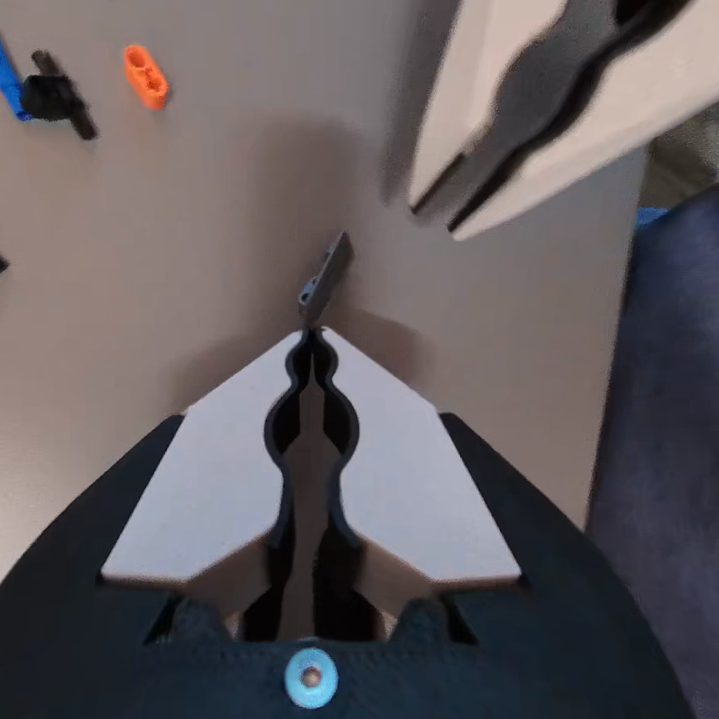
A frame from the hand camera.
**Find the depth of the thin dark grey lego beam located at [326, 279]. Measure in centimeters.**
15.6 cm

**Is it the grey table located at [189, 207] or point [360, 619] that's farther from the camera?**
point [360, 619]

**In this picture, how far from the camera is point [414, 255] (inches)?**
7.3 in

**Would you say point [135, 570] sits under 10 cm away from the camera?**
yes

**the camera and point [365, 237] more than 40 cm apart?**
no

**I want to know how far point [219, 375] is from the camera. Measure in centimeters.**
14.4 cm

